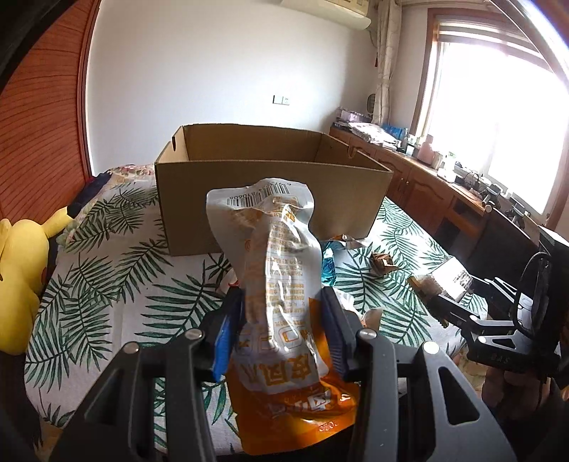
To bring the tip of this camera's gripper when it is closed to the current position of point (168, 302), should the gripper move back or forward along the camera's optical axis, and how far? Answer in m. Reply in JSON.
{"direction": "forward", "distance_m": 0.064}

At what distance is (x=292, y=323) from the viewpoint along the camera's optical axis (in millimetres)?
93

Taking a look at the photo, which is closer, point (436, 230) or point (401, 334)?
point (401, 334)

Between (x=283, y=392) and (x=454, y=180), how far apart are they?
159.0cm

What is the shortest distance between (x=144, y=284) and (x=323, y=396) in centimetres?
21.6

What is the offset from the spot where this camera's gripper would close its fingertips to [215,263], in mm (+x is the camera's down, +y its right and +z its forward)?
(-2, -81, 122)

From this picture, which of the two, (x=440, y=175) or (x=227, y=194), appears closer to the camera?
(x=227, y=194)

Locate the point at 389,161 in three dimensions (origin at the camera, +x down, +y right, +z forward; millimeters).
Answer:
(-560, 800, 1440)

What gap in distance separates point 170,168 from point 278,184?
11.9cm

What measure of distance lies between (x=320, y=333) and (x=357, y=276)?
19.3 centimetres

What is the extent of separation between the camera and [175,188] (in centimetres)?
19.5

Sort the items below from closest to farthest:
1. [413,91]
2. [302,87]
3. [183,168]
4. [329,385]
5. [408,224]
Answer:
[329,385] → [183,168] → [408,224] → [413,91] → [302,87]

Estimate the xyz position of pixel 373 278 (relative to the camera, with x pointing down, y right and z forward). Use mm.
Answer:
(56, 122, 273)

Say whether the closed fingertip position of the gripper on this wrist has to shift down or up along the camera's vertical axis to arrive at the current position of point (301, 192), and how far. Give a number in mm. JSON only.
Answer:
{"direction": "up", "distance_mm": 63}

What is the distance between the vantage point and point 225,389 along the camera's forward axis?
0.456ft

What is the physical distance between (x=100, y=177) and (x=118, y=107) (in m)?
1.066

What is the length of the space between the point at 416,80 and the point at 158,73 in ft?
7.430

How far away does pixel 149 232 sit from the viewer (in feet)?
0.899

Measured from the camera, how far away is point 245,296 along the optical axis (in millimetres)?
102

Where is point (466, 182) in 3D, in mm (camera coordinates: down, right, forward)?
(-383, 1299, 1104)

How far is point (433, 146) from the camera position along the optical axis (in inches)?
50.59

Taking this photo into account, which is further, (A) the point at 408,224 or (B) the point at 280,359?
(A) the point at 408,224

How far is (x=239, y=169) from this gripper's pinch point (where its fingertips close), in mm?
131

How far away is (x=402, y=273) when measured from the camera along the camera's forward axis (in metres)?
0.288

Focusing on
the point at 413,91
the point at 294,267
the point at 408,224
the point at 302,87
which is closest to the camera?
the point at 294,267

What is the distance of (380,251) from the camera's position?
1.066 feet

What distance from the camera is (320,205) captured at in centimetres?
26.8
